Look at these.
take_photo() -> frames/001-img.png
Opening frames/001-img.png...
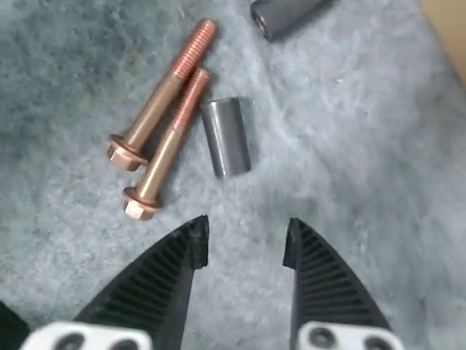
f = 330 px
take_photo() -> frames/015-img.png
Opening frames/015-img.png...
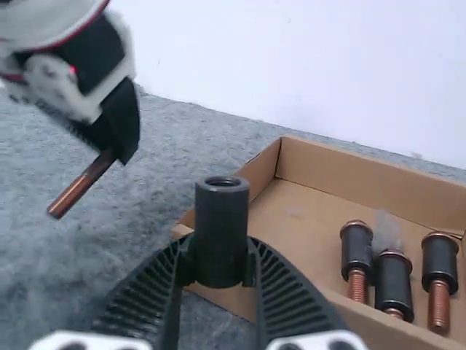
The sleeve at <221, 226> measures 1.8 centimetres across.
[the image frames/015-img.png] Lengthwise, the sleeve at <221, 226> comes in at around 3.8 centimetres.
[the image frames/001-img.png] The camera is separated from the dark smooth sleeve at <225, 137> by 14.9 centimetres.
